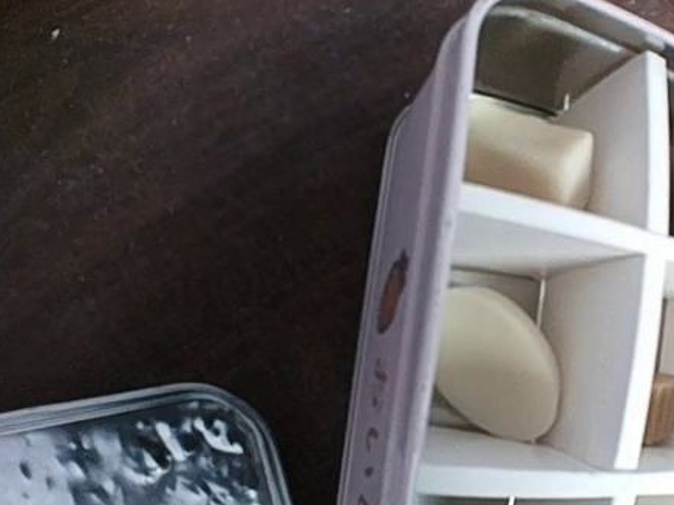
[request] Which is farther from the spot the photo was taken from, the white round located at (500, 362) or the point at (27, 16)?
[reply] point at (27, 16)
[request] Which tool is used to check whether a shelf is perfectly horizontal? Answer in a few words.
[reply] a spirit level
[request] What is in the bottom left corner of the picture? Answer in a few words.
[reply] a clear or metallic, shiny tray-like object
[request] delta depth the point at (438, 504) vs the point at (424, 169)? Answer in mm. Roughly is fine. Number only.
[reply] 38
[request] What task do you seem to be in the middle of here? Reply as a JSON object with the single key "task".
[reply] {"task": "sorting or picking small items in a divided box"}
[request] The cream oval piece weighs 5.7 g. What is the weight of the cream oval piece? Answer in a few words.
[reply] 5.7 g
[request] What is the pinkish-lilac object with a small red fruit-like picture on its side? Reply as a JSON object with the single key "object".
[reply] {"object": "tin or box with dividers"}
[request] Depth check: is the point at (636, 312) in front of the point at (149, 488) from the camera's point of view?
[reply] Yes.
